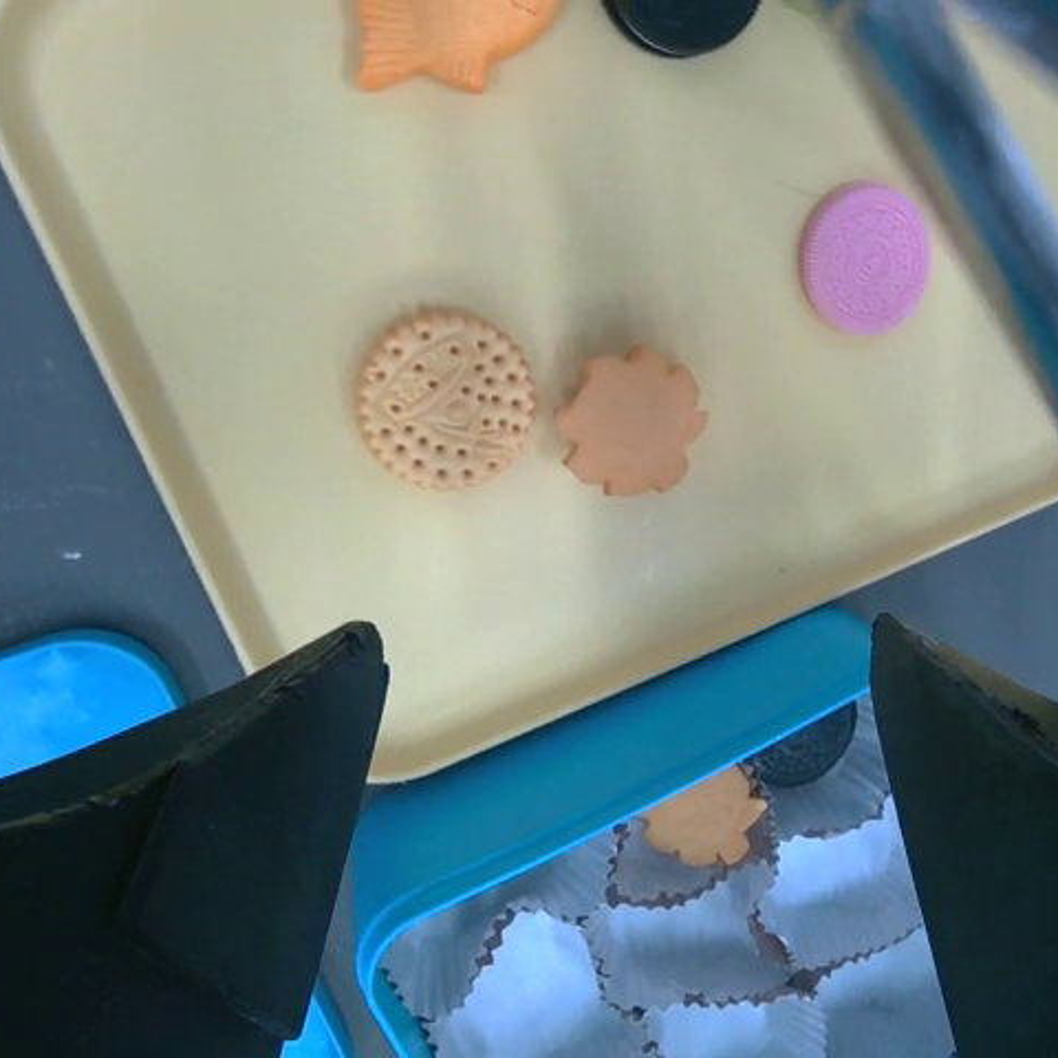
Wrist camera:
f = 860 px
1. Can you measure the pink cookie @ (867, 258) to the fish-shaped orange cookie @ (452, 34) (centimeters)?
I get 13.6 cm.
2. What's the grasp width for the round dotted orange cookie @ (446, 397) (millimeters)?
About 48 mm.
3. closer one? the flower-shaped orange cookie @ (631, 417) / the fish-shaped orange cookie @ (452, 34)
The fish-shaped orange cookie is in front.
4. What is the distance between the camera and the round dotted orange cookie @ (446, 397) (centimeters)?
That's 23.1 cm.
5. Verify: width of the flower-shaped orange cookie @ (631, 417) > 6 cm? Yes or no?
no
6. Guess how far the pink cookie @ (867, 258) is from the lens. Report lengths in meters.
Around 0.266 m.
